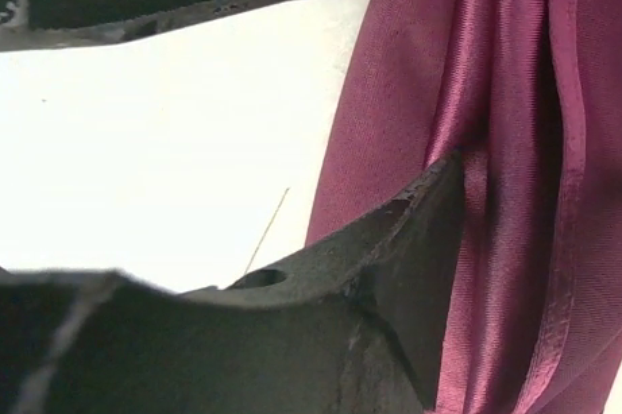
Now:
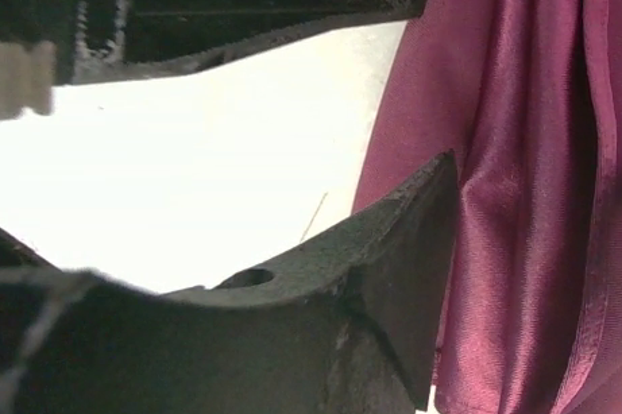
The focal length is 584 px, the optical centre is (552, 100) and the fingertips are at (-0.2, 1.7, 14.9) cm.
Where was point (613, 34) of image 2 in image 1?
[581, 23]
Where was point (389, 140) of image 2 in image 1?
[351, 132]
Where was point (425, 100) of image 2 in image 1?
[388, 90]
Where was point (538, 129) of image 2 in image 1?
[503, 121]
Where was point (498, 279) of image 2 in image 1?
[465, 278]
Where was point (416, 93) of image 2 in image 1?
[378, 82]
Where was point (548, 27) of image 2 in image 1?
[512, 15]
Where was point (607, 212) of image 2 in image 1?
[575, 207]
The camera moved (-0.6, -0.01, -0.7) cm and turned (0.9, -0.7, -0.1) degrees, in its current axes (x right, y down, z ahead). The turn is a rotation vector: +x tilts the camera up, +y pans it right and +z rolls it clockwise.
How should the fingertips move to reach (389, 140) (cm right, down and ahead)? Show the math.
In image 1: (351, 132)
Lens distortion: small
Without the rotation = (351, 132) rotated by (-0.9, 0.7, 0.1) degrees = (359, 141)
Shift in x = 359 - 389 = -30 px
Pixels from centre = 359 - 552 = -193 px
Depth = (focal length * move right - pixels from centre * move ahead) / shift = (584 * (-0.6) - (-193) * (-0.7)) / (-30) = (-350.4 - 135.1) / (-30) = -485.5 / (-30) = 16.2 cm
Right of the camera = (x - centre x) * depth / focal length = (389 - 552) * 16.2 / 584 = -4.5 cm
Down from the camera = (y - centre y) * depth / focal length = (140 - 100) * 16.2 / 584 = 1.1 cm
Offset = (right, down, depth) - fingertips = (-4.5, 1.1, 16.2) - (-0.2, 1.7, 14.9) = (-4.3, -0.6, 1.3) cm
Between the fingers? maybe
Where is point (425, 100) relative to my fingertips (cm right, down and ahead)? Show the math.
In image 1: (388, 90)
Lens distortion: small
Without the rotation = (388, 90) rotated by (-0.9, 0.7, 0.1) degrees = (396, 99)
Shift in x = 396 - 425 = -29 px
Pixels from centre = 396 - 552 = -156 px
Depth = (focal length * move right - pixels from centre * move ahead) / shift = (584 * (-0.6) - (-156) * (-0.7)) / (-29) = (-350.4 - 109.2) / (-29) = -459.6 / (-29) = 15.8 cm
Right of the camera = (x - centre x) * depth / focal length = (425 - 552) * 15.8 / 584 = -3.4 cm
Down from the camera = (y - centre y) * depth / focal length = (100 - 100) * 15.8 / 584 = 0.0 cm
Offset = (right, down, depth) - fingertips = (-3.4, 0.0, 15.8) - (-0.2, 1.7, 14.9) = (-3.2, -1.7, 0.9) cm
Between the fingers? no
